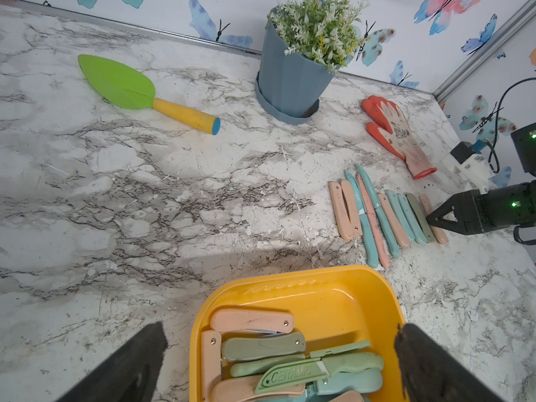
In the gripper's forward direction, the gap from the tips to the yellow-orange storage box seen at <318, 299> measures 17 cm.
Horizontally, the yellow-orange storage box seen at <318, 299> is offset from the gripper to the right.
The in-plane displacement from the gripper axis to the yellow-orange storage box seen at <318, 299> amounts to 6 cm right and 17 cm down.
